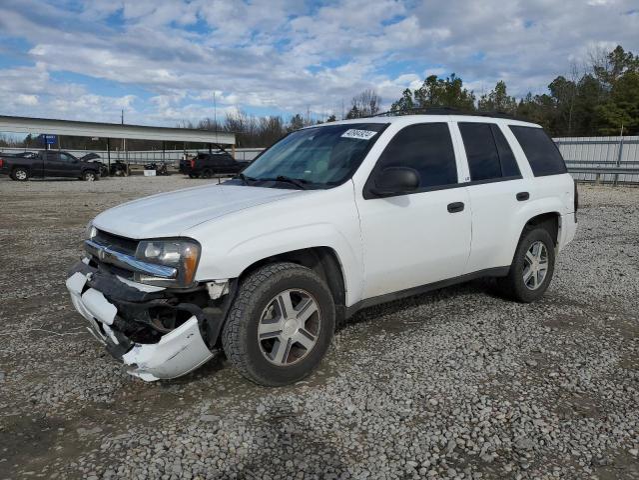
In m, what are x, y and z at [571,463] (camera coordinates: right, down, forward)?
(1.29, 1.14, 2.51)

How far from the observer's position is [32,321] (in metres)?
4.49

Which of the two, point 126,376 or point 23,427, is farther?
point 126,376

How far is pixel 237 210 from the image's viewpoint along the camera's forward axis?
3146mm

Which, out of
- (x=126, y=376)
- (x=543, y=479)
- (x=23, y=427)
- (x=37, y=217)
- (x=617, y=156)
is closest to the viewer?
(x=543, y=479)

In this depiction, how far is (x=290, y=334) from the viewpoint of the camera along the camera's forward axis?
3232 millimetres

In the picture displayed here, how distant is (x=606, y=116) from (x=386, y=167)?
44.8m

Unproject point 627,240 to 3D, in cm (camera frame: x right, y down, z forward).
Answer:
(530, 1, 842)

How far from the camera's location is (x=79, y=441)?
2688 millimetres

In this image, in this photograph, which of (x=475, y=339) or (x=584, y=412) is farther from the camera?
(x=475, y=339)

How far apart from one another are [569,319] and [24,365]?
182 inches

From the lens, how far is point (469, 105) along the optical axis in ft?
139

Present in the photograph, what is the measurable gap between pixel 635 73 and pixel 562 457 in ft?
156

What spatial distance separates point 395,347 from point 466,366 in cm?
57

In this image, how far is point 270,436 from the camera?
2.74 meters

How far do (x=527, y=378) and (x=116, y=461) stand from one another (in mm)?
2661

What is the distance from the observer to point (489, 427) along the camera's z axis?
2.83 m

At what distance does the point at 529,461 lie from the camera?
2.54m

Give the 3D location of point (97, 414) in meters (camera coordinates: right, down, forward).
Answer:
(-1.34, 1.05, 2.96)

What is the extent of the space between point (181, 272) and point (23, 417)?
4.31ft

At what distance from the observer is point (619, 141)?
24.2m

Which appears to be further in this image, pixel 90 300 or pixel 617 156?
pixel 617 156

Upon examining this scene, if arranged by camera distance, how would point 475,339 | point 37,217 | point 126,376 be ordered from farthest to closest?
point 37,217
point 475,339
point 126,376
